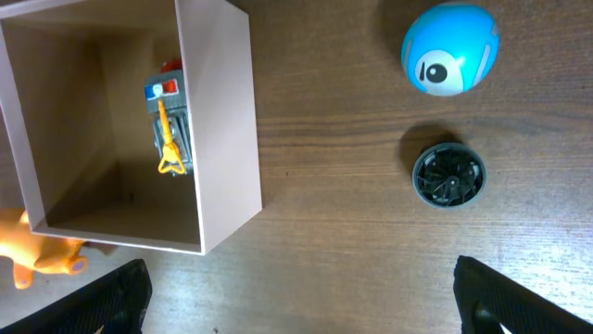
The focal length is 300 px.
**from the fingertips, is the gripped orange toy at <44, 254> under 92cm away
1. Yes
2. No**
1

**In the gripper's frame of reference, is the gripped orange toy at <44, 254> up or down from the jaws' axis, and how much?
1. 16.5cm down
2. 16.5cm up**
1

